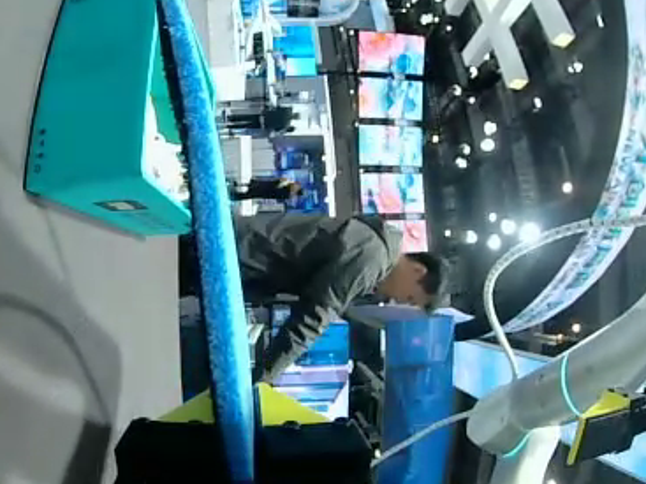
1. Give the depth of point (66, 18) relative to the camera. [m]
0.31
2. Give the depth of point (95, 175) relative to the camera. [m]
0.29
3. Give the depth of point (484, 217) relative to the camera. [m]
5.93
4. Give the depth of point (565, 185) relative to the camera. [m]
4.23
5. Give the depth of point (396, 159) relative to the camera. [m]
6.87
